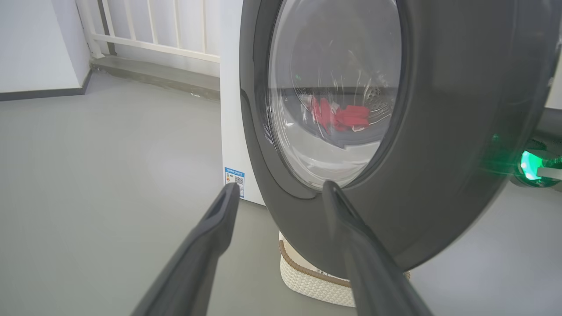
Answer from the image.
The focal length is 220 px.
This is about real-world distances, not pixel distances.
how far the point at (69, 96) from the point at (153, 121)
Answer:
679 millimeters
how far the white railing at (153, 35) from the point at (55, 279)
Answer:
1522 millimeters
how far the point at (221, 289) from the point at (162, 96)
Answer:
1332 millimeters
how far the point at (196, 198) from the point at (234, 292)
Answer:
355 millimeters
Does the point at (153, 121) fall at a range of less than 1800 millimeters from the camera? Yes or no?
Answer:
yes
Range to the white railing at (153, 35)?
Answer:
1393 millimeters
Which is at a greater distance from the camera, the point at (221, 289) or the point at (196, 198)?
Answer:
the point at (196, 198)
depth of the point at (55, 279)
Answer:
476 millimeters
